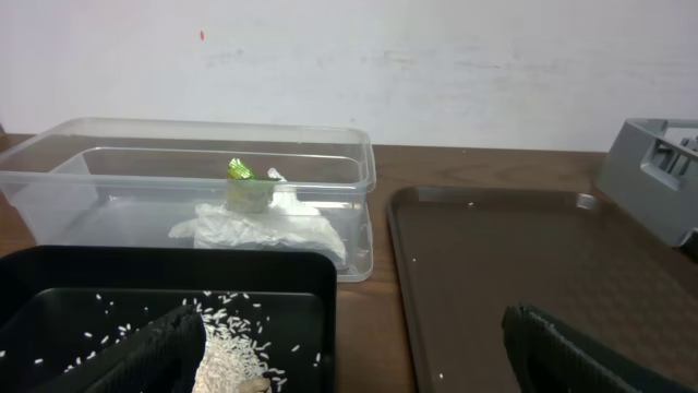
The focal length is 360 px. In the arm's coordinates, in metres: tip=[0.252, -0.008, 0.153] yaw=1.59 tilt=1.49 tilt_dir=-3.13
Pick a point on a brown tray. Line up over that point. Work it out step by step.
Brown tray: pixel (500, 249)
Going straight down, the gripper lands: below the image
Offset right in the image ≈ 0.175 m
Offset up in the image ≈ 0.238 m
Image right, in the arm's axes = (cos(yaw), sin(yaw)) = (cos(1.59), sin(1.59)) = (-0.019, 1.000)
Image up, in the arm's axes = (-sin(yaw), cos(yaw)) = (-1.000, -0.019)
Move = offset right * image right + offset up * image up = 0.175 * (-0.019, 1.000) + 0.238 * (-1.000, -0.019) = (-0.241, 0.170) m
Target = tip + move = (0.252, -0.008) + (-0.241, 0.170) = (0.011, 0.162) m
Length of the move = sqrt((-0.241)^2 + 0.170^2) = 0.295 m
Lined up already (within 0.02 m)? 0.295 >= 0.02, so no
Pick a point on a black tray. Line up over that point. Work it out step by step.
Black tray: pixel (55, 276)
Going straight down, the gripper lands: below the image
Offset right in the image ≈ -0.247 m
Offset up in the image ≈ 0.161 m
Image right, in the arm's axes = (cos(yaw), sin(yaw)) = (cos(1.59), sin(1.59)) = (-0.019, 1.000)
Image up, in the arm's axes = (-sin(yaw), cos(yaw)) = (-1.000, -0.019)
Move = offset right * image right + offset up * image up = -0.247 * (-0.019, 1.000) + 0.161 * (-1.000, -0.019) = (-0.156, -0.250) m
Target = tip + move = (0.252, -0.008) + (-0.156, -0.250) = (0.096, -0.258) m
Length of the move = sqrt((-0.156)^2 + (-0.250)^2) = 0.295 m
Lined up already (within 0.02 m)? 0.295 >= 0.02, so no
